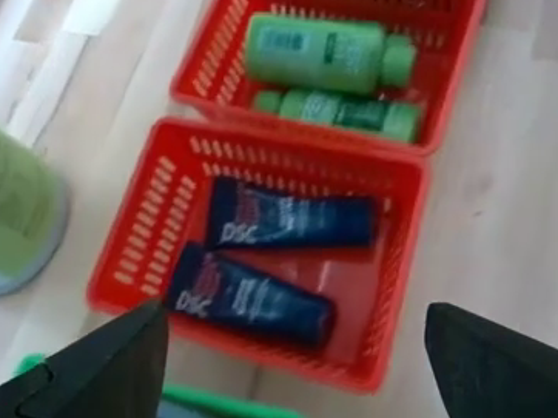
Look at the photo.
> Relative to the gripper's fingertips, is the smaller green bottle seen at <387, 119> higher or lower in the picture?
higher
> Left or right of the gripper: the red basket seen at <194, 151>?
left
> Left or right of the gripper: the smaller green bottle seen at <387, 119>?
right
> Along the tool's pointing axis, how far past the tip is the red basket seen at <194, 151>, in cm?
19.4 centimeters
